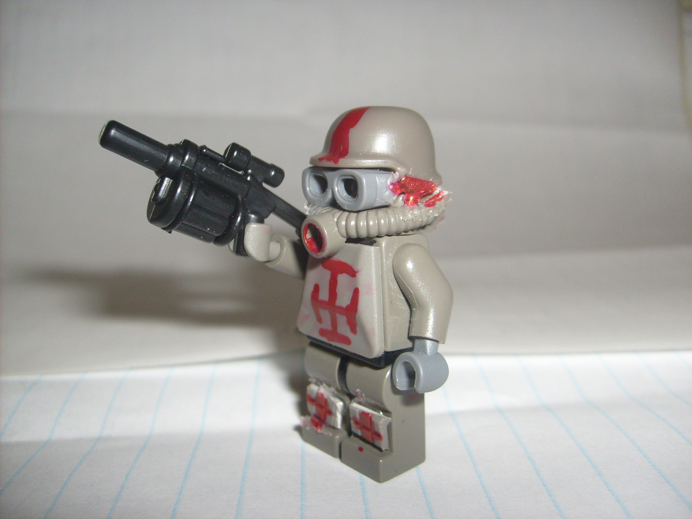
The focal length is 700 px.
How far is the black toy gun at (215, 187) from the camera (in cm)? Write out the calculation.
Opposite edges: (103, 147), (300, 211)
Real span ≈ 2.5 cm
Apparent span = √((300 − 103)² + (211 − 147)²) = 207 px
Distance from the camera = focal length × real span ÷ apparent span = 700 × 2.5 ÷ 207 = 8.5 cm
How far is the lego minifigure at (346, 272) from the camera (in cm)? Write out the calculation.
Opposite edges: (370, 107), (379, 483)
Real span ≈ 4.6 cm
Apparent span = √((379 − 370)² + (483 − 107)²) = 376 px
Distance from the camera = focal length × real span ÷ apparent span = 700 × 4.6 ÷ 376 = 8.6 cm
